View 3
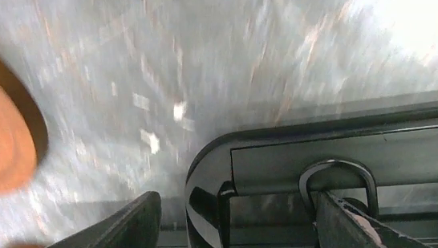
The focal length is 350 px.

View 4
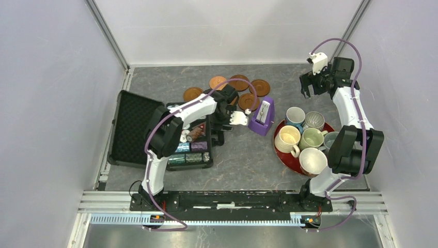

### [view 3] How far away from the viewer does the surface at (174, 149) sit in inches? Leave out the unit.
6.7

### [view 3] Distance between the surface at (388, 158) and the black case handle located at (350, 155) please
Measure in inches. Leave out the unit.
0.5

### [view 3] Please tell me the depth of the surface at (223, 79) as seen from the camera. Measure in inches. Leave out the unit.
5.6

